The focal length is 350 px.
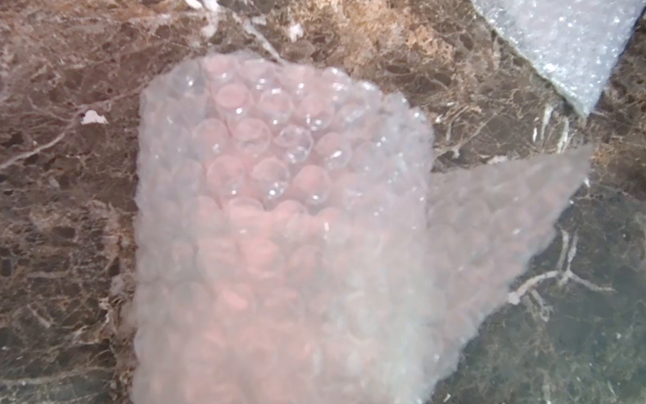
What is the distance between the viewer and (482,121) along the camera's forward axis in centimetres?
22.5

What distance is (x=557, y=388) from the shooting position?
0.23m

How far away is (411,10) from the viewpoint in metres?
0.21

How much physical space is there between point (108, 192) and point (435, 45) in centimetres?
18.7

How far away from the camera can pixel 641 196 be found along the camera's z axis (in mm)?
285

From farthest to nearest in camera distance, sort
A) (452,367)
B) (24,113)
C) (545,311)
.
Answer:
(545,311)
(452,367)
(24,113)

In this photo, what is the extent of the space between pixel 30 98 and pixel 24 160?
0.90 inches

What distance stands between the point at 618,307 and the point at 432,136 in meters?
0.17

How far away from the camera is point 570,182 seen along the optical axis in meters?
0.25

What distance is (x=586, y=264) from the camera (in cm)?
25.2

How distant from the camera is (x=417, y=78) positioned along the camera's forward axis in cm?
20.8

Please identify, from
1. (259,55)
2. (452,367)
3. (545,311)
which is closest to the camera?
(259,55)

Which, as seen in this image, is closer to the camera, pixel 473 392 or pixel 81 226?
pixel 81 226

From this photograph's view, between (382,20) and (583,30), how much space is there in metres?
0.14

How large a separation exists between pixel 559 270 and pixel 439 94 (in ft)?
0.42

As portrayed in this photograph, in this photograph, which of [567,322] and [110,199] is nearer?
[110,199]

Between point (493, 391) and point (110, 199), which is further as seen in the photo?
point (493, 391)

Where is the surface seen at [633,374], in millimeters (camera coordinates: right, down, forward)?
(199, 107, 261)

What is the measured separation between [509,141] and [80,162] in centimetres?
23.1

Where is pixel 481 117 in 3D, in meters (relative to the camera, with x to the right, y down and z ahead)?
(0.088, -0.045, 0.226)

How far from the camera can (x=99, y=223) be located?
12.7cm

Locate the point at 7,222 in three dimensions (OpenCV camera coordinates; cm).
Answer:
(-11.7, 0.7, 11.2)

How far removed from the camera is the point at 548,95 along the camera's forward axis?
253 millimetres
